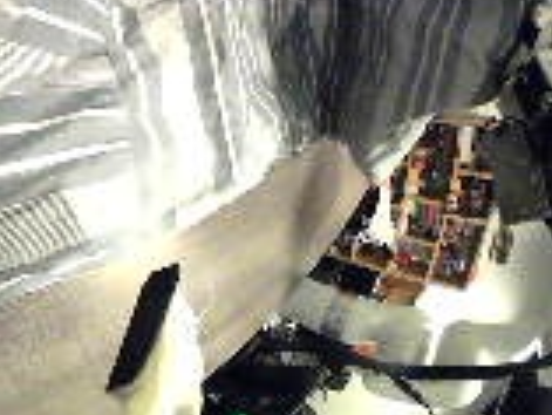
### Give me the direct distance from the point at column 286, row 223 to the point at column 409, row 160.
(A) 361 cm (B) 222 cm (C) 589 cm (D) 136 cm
B

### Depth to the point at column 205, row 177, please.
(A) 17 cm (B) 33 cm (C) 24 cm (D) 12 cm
D

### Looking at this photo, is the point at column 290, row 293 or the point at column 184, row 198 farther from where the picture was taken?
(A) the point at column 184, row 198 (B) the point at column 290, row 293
B

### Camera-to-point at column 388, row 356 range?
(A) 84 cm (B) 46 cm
B

